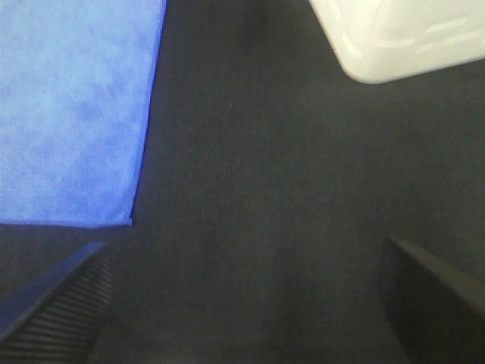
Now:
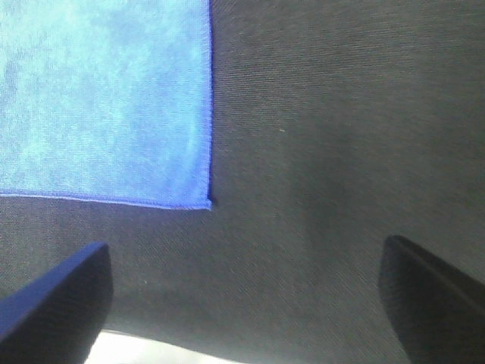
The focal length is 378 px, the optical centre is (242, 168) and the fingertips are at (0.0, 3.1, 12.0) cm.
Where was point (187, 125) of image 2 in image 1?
[122, 169]
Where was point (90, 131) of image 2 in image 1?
[42, 174]
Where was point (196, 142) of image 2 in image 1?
[127, 181]
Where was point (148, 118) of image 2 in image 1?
[93, 164]
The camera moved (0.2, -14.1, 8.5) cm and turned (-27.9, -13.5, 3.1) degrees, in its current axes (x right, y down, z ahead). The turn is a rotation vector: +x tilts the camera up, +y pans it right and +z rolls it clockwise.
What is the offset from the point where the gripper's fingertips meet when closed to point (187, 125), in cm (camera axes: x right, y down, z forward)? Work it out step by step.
In image 1: (122, 169)
Lens distortion: small
Without the rotation = (122, 169) rotated by (27.9, 13.5, -3.1) degrees = (203, -22)
Shift in y = -22 - 125 = -147 px
Pixels from centre = -22 - 168 = -190 px
Depth = (focal length * move down - pixels from centre * move ahead) / shift = (378 * (-14.1) - (-190) * 8.5) / (-147) = (-5329.8 - (-1615)) / (-147) = -3714.8 / (-147) = 25.3 cm
Right of the camera = (x - centre x) * depth / focal length = (187 - 242) * 25.3 / 378 = -3.7 cm
Down from the camera = (y - centre y) * depth / focal length = (125 - 168) * 25.3 / 378 = -2.9 cm
From the fingertips = (right, down, depth) - fingertips = (-3.7, -2.9, 25.3) - (0.0, 3.1, 12.0) = (-3.7, -6.0, 13.3) cm
Would the fingertips close on that exact spot? no
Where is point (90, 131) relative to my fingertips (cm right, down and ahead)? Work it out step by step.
In image 1: (42, 174)
Lens distortion: small
Without the rotation = (42, 174) rotated by (27.9, 13.5, -3.1) degrees = (127, -7)
Shift in y = -7 - 131 = -138 px
Pixels from centre = -7 - 168 = -175 px
Depth = (focal length * move down - pixels from centre * move ahead) / shift = (378 * (-14.1) - (-175) * 8.5) / (-138) = (-5329.8 - (-1487.5)) / (-138) = -3842.3 / (-138) = 27.8 cm
Right of the camera = (x - centre x) * depth / focal length = (90 - 242) * 27.8 / 378 = -11.2 cm
Down from the camera = (y - centre y) * depth / focal length = (131 - 168) * 27.8 / 378 = -2.7 cm
From the fingertips = (right, down, depth) - fingertips = (-11.2, -2.7, 27.8) - (0.0, 3.1, 12.0) = (-11.2, -5.8, 15.8) cm
Would the fingertips close on that exact spot? no
